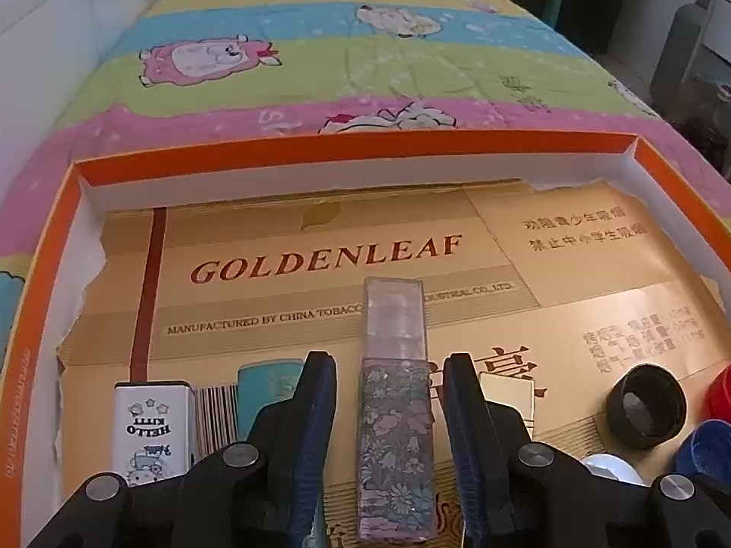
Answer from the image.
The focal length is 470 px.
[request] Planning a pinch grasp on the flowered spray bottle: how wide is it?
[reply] 2.0 centimeters
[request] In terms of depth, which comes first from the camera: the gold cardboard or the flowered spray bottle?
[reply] the flowered spray bottle
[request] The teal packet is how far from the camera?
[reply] 12.9 centimeters
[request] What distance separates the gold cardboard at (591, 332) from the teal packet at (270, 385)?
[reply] 12.3 centimeters
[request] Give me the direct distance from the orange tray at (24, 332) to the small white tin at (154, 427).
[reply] 5.6 centimeters
